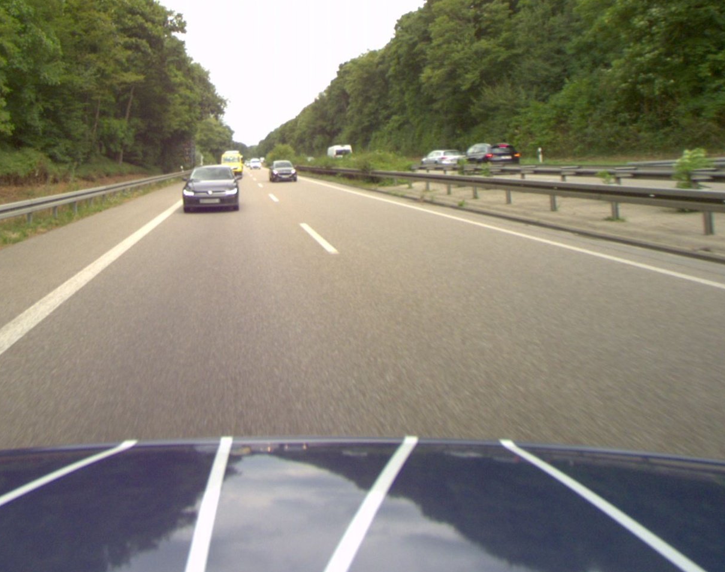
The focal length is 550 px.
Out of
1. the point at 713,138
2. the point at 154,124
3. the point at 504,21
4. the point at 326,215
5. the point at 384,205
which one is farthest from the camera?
the point at 504,21

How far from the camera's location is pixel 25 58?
66.1 feet

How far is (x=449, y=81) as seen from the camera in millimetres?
56102

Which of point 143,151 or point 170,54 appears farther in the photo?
point 143,151

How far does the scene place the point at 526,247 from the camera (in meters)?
10.3

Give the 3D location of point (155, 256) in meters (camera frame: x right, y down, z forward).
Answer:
(-3.63, -0.42, 9.15)

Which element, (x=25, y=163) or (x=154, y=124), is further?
(x=154, y=124)

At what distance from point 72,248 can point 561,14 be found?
48.8 meters

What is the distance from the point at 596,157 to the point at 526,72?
1424 centimetres

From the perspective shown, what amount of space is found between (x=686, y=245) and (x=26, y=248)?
11407 mm

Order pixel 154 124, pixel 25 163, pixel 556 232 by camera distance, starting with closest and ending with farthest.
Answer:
pixel 556 232 → pixel 25 163 → pixel 154 124

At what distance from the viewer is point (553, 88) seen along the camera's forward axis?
4827cm

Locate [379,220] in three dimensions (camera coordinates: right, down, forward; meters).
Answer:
(0.30, -1.66, 14.22)

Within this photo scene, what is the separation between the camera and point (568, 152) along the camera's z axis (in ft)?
139

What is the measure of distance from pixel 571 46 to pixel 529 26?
5.44m

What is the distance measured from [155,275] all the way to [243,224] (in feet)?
20.9

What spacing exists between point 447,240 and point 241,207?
29.6 feet

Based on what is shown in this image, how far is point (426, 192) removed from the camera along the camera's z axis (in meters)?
21.0

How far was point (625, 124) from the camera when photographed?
37674 mm

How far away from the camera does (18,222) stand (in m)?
12.8

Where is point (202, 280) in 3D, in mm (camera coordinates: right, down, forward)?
(-2273, -36, 7560)

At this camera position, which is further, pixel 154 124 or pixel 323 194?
pixel 154 124

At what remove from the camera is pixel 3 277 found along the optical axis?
286 inches
